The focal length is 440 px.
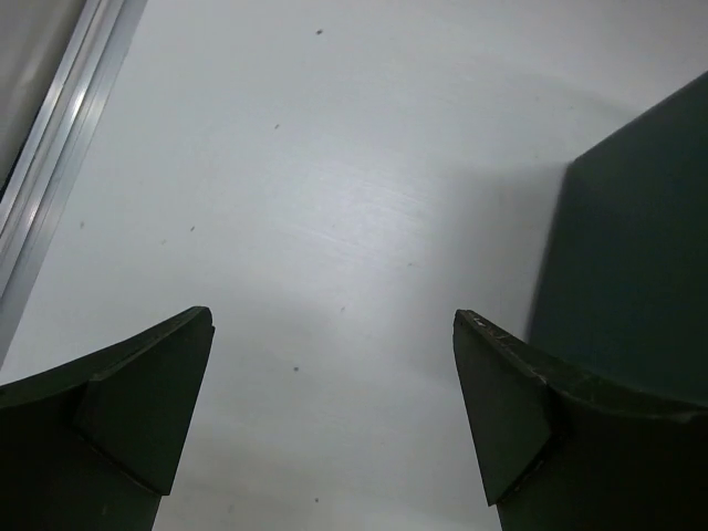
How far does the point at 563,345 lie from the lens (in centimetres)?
34.8

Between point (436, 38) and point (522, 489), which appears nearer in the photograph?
point (522, 489)

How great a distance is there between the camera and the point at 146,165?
382mm

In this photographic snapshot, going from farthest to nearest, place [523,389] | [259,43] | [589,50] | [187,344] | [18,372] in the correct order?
1. [589,50]
2. [259,43]
3. [18,372]
4. [187,344]
5. [523,389]

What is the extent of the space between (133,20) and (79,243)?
21.2cm

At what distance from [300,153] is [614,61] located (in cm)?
34.5

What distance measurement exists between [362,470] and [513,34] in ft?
1.473

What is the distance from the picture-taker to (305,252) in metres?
0.392

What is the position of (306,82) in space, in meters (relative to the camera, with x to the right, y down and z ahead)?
(-0.036, -0.176, 0.407)

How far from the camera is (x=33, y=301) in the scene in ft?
1.186

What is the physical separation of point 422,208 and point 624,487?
0.361 metres

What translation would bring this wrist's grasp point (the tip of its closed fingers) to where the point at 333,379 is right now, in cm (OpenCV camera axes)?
(-0.5, 8.1, 23.6)

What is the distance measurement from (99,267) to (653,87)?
57.3 cm

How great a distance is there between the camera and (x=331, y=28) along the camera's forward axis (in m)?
0.415

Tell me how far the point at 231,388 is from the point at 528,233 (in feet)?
1.021

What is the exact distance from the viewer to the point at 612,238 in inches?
12.74

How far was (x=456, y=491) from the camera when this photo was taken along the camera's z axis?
0.390 meters

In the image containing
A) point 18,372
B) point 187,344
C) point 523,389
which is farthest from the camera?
point 18,372

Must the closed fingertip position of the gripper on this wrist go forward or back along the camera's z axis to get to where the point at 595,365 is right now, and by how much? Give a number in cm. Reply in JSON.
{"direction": "forward", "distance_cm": 15.1}

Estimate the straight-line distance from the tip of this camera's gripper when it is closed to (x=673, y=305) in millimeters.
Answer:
217

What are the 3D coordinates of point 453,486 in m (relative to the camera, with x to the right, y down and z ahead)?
(0.097, 0.196, 0.390)

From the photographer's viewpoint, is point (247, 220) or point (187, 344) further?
point (247, 220)

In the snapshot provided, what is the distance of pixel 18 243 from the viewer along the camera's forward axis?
1.242ft

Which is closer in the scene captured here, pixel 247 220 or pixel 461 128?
pixel 247 220

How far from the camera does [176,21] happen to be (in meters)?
0.398

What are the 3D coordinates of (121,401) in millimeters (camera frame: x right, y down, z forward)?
(-48, 28, 92)

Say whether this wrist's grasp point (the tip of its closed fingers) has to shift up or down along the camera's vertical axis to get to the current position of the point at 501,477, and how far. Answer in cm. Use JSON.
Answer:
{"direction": "down", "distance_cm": 3.3}
